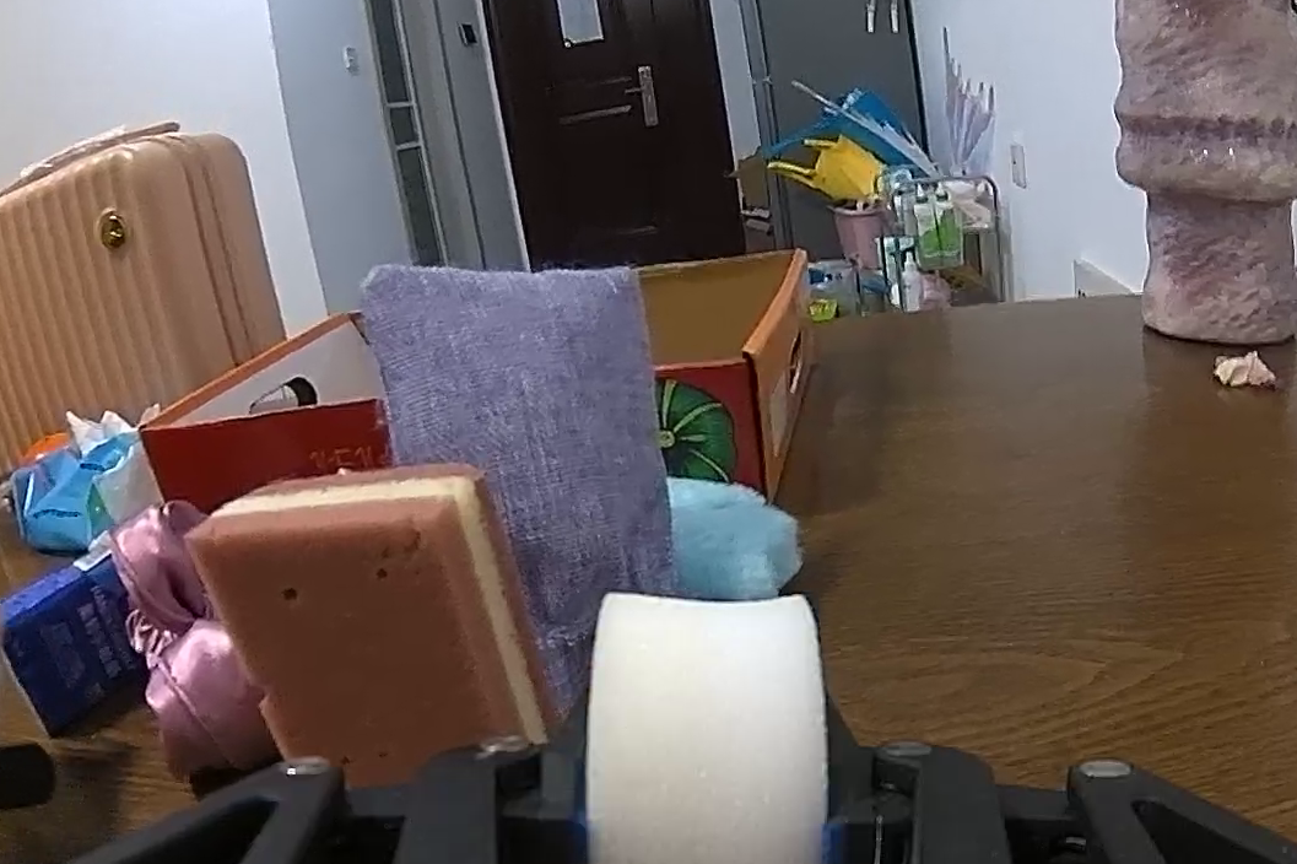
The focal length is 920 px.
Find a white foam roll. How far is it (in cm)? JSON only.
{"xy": [706, 706], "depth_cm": 10.2}
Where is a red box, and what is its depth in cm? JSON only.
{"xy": [249, 439], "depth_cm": 39.7}
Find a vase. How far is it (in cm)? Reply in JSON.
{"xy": [1217, 124], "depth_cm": 42.9}
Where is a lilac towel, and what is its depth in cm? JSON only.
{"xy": [522, 378], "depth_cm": 25.0}
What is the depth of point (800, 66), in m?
2.77
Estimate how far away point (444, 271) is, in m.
0.25
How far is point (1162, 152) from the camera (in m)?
0.47
